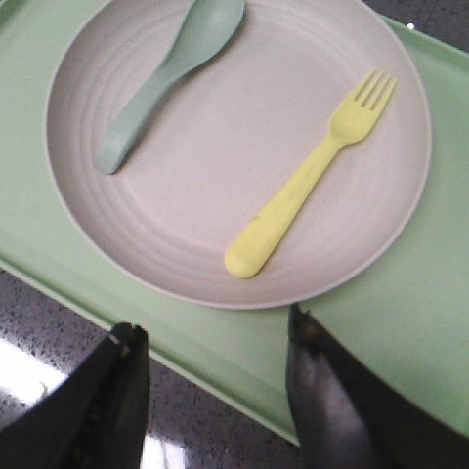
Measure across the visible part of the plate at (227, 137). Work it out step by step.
Physical span ~ 21.6 cm
Edge pixels: (48, 154), (430, 154)
Span in the image = 430 - 48 = 382 px
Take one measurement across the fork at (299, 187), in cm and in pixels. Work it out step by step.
Physical span ~ 16.1 cm
Edge pixels: (231, 273), (389, 74)
Span in the image = sqrt((389 - 231)**2 + (273 - 74)**2) = 254 px
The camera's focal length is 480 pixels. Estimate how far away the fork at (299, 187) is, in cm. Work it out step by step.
Distance from the camera = focal length * physical span / span in the image = 480 * 16.1 / 254 = 30.4 cm
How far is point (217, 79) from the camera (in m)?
0.319
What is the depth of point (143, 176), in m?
0.297
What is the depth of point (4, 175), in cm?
30.0
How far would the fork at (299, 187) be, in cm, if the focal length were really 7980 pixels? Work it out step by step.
Distance from the camera = focal length * physical span / span in the image = 7980 * 16.1 / 254 = 505.8 cm
